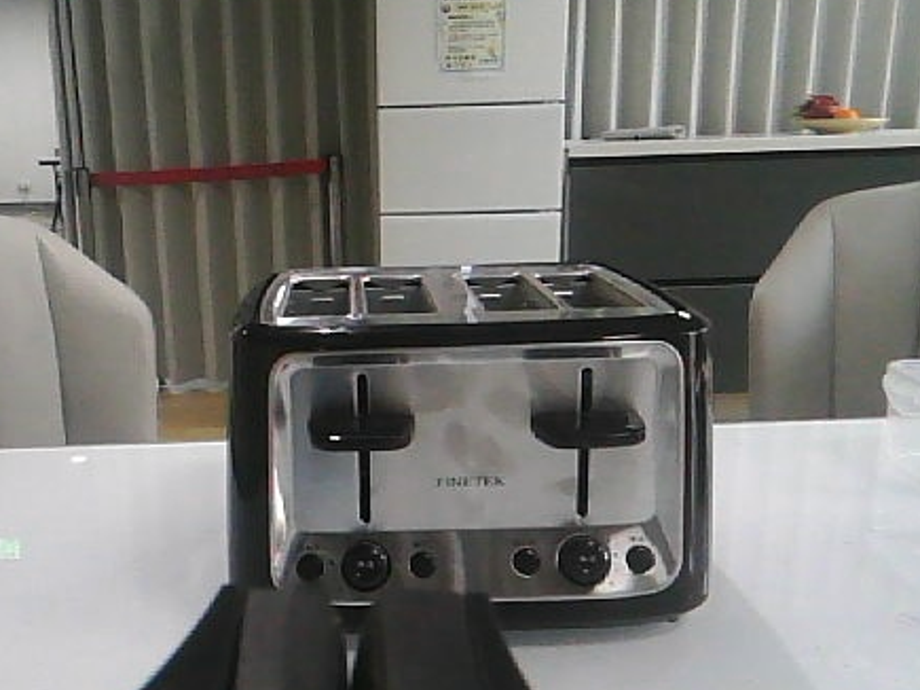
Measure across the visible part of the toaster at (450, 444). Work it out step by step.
Actual size ≈ 24.7 cm
Endpoints: (231, 444), (707, 444)
Size in the image = 707 - 231 = 476 px
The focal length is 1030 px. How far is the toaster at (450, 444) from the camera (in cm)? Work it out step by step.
Depth = focal length * actual size / size in the image = 1030 * 24.7 / 476 = 53.4 cm
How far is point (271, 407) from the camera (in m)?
0.531
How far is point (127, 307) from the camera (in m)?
1.604
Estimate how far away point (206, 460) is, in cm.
88.8
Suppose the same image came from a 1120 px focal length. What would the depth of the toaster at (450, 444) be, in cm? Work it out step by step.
Depth = focal length * actual size / size in the image = 1120 * 24.7 / 476 = 58.1 cm
